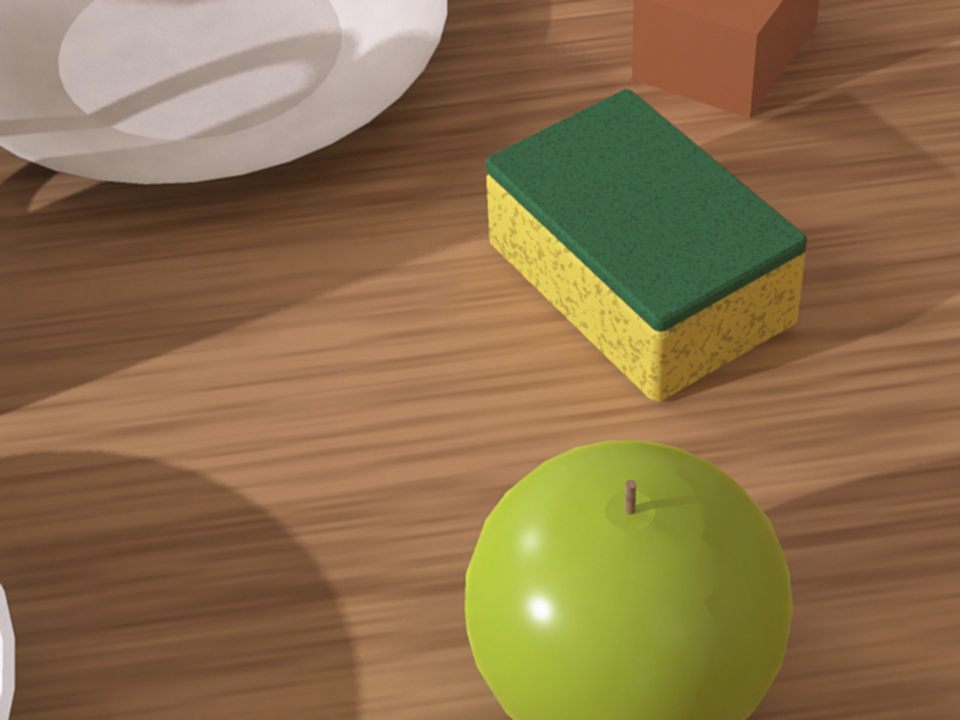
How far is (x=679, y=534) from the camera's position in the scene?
0.450m

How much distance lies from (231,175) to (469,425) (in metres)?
0.122

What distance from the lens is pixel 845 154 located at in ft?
2.117

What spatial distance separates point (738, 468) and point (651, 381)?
3.7 cm

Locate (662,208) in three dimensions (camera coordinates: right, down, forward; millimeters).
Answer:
(55, -46, 577)

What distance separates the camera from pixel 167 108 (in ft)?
2.195

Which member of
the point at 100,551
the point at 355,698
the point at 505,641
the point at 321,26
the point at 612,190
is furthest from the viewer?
the point at 321,26

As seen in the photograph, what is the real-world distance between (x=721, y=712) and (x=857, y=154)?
0.255m

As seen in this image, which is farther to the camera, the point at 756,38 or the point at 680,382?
the point at 756,38

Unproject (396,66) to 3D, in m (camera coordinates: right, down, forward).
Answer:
(-0.029, -0.102, 0.661)

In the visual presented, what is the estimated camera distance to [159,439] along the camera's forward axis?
1.879 ft

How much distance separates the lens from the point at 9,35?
0.688 meters

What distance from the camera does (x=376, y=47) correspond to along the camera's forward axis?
67.7 cm

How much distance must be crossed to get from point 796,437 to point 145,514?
0.631 ft

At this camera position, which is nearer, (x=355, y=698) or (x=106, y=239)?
(x=355, y=698)

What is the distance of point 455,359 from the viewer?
1.935ft

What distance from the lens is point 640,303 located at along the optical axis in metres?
0.551
